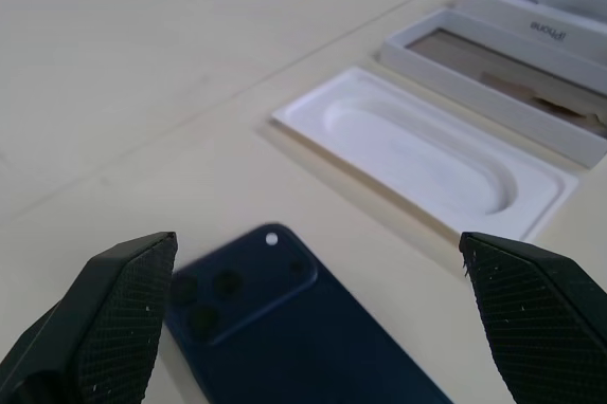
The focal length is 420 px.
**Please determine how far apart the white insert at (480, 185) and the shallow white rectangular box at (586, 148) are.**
7.4 cm or so.

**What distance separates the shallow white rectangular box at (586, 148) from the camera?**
Somewhere near 25.6 cm.

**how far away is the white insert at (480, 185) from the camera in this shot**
Its depth is about 25.1 cm.

